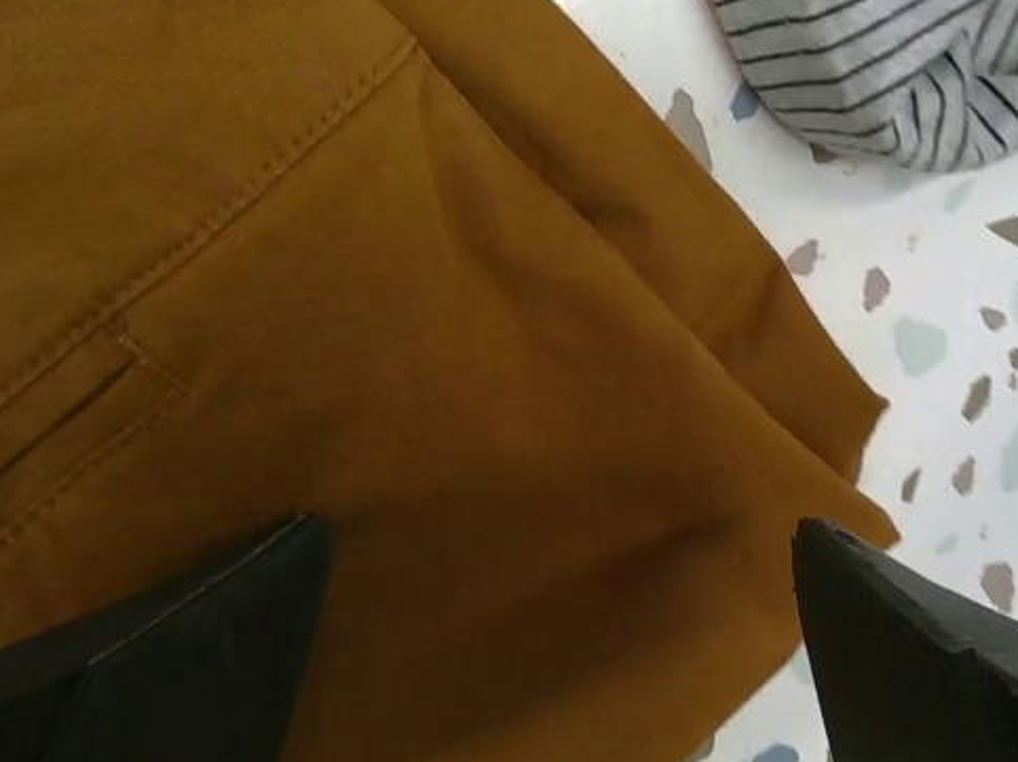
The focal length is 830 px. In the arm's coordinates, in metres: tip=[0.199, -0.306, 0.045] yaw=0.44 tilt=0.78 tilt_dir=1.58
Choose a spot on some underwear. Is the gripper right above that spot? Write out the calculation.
Underwear: pixel (972, 17)
Going straight down, the gripper lands at: (534, 520)
Offset right in the image: about 0.100 m
Offset up in the image: about 0.104 m
Image right, in the arm's axes = (cos(yaw), sin(yaw)) = (cos(0.44), sin(0.44)) = (0.905, 0.426)
Image up, in the arm's axes = (-sin(yaw), cos(yaw)) = (-0.426, 0.905)
Move = offset right * image right + offset up * image up = 0.100 * (0.905, 0.426) + 0.104 * (-0.426, 0.905) = (0.046, 0.137) m
Target = tip + move = (0.199, -0.306) + (0.046, 0.137) = (0.245, -0.169) m
Length of the move = sqrt(0.046^2 + 0.137^2) = 0.145 m
Lined up (within 0.02 m)? 0.145 >= 0.02, so no
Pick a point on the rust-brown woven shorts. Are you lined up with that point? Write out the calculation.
Rust-brown woven shorts: pixel (336, 207)
Going straight down, the gripper lands at: (534, 520)
Offset right in the image: about -0.035 m
Offset up in the image: about 0.057 m
Image right, in the arm's axes = (cos(yaw), sin(yaw)) = (cos(0.44), sin(0.44)) = (0.905, 0.426)
Image up, in the arm's axes = (-sin(yaw), cos(yaw)) = (-0.426, 0.905)
Move = offset right * image right + offset up * image up = -0.035 * (0.905, 0.426) + 0.057 * (-0.426, 0.905) = (-0.056, 0.037) m
Target = tip + move = (0.199, -0.306) + (-0.056, 0.037) = (0.143, -0.269) m
Length of the move = sqrt((-0.056)^2 + 0.037^2) = 0.067 m
Lined up (within 0.02 m)? 0.067 >= 0.02, so no
